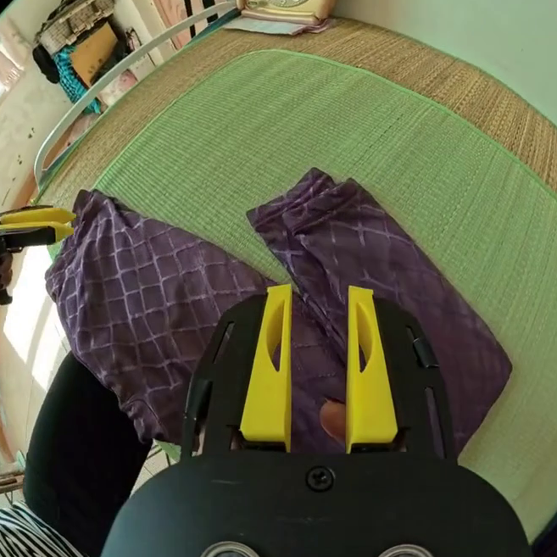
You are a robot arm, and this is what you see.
depth reading for pixel (279, 197): 261 millimeters
pixel (181, 259) depth estimate: 259 millimeters
real distance pixel (467, 337) to pixel (379, 222): 153 millimeters
Euclidean pixel (181, 259)–pixel (252, 253): 80 millimeters
farther of pixel (467, 337) and pixel (161, 332): Pixel (161, 332)
